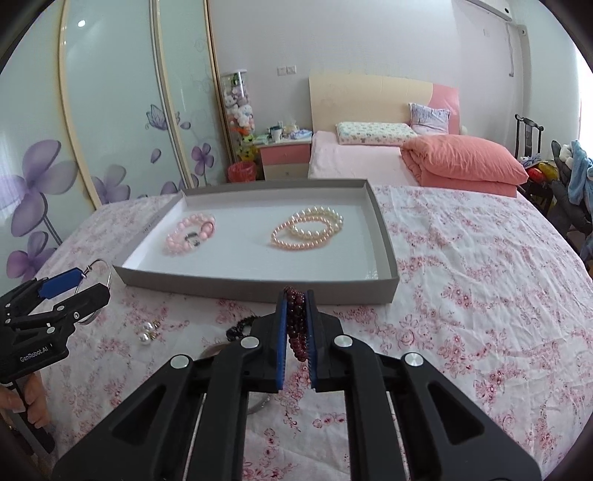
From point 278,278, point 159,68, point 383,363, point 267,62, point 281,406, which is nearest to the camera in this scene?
point 383,363

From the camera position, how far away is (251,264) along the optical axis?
10.04 inches

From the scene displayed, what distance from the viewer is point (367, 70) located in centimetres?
159.8

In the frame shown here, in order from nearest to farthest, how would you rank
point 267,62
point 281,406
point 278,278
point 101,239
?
point 281,406, point 278,278, point 101,239, point 267,62

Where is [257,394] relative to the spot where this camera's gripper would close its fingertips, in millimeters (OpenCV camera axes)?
(-30, 79, 11)

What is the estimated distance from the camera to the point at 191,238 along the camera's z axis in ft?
0.977

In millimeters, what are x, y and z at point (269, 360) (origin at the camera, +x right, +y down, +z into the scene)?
(-9, 39, 66)

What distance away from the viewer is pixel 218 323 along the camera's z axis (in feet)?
0.639

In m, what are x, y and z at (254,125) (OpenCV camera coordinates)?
(-0.415, -1.147, 2.060)

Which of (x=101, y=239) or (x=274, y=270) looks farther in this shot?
(x=101, y=239)

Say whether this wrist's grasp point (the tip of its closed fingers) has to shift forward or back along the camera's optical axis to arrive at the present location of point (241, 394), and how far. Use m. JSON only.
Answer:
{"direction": "back", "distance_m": 0.078}

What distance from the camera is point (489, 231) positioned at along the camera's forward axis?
0.252 meters

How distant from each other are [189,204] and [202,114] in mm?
1738

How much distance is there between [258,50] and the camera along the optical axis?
1577 millimetres

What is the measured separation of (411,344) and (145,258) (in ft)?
1.133

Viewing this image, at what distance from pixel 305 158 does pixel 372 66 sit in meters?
1.141

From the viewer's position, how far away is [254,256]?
0.869ft

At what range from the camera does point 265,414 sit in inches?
4.99

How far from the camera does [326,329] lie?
0.082m

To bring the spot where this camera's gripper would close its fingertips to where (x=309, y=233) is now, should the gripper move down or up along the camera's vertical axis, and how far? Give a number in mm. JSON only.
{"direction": "up", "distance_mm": 44}

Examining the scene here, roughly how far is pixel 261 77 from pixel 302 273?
2.219 m

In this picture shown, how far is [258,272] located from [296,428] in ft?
0.538

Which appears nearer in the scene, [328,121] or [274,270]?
[274,270]

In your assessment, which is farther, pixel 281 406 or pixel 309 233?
pixel 309 233

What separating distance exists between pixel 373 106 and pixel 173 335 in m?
2.195

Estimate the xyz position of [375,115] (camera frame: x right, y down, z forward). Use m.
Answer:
(0.726, -1.143, 1.792)

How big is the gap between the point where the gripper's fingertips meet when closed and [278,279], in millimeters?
107
